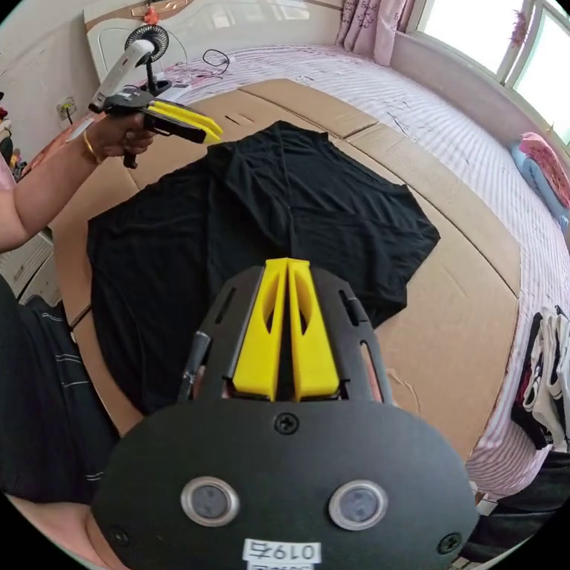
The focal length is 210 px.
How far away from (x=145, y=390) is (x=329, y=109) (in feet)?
3.15

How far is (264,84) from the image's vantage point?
2.169ft

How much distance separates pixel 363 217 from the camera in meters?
0.39

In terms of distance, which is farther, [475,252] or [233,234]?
[475,252]

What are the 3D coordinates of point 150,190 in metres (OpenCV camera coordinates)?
(-0.295, -0.199, 0.369)

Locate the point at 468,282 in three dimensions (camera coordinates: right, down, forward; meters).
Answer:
(0.438, 0.005, 0.385)

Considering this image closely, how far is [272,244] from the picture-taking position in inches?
13.76

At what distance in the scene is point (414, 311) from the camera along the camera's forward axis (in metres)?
0.35

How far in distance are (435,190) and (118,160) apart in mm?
957

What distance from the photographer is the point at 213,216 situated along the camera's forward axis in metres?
0.36

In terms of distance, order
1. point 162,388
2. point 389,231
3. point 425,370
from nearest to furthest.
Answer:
point 162,388 → point 425,370 → point 389,231

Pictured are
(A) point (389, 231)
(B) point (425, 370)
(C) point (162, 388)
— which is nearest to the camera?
(C) point (162, 388)

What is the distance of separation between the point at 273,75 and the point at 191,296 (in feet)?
3.89

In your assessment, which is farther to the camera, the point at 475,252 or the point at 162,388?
the point at 475,252

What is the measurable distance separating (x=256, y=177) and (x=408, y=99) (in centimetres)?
135.3

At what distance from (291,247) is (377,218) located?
0.21 metres

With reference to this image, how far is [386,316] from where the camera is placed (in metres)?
0.33

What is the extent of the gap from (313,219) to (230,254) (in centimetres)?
16.9

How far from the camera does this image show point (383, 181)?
0.46 metres

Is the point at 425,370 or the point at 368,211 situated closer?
the point at 425,370

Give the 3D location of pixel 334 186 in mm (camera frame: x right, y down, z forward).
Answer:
(113, -220, 427)

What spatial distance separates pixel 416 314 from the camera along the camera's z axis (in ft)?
1.13

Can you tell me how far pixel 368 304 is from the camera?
326 mm
